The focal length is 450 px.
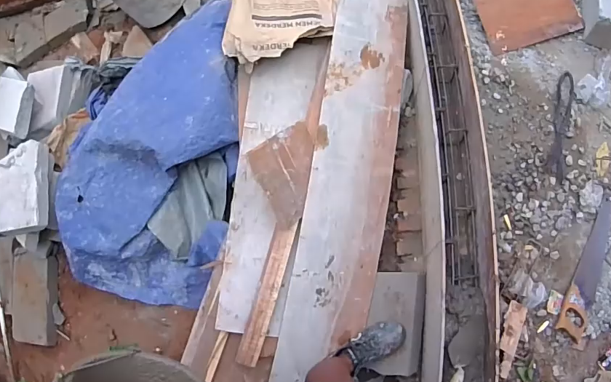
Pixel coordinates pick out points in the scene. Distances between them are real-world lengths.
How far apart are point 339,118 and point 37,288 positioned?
1.23m

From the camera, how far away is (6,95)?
1.30 m

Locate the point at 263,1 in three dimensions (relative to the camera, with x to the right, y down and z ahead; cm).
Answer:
(-13.0, -60.7, 133.9)

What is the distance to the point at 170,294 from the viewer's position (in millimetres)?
1423

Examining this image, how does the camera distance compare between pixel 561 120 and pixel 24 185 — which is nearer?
pixel 24 185

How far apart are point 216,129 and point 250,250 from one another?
375mm

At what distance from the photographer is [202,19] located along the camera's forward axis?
143.9 centimetres

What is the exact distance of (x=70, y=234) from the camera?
128.4 centimetres

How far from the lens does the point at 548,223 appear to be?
137.3 cm

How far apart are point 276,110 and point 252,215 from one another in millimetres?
339

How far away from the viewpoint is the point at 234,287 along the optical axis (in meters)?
1.28

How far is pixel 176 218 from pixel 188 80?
1.450 ft

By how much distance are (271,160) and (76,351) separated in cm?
102.0

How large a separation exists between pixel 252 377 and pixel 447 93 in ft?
3.55

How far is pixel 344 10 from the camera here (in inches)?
53.38

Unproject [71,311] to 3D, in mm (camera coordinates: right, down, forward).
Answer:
(-859, 474, 1472)

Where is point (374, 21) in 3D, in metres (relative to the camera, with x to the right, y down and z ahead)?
(0.234, -0.547, 1.375)

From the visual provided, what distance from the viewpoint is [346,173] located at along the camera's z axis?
1317 mm

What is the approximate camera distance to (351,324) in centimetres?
126.7
